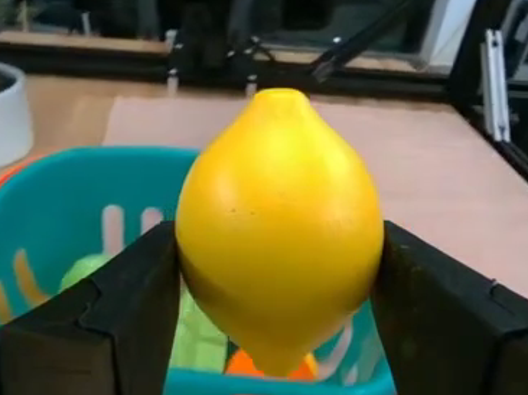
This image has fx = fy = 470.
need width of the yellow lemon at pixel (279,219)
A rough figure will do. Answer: About 5 centimeters across.
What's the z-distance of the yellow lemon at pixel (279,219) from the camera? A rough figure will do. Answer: About 9 centimeters.
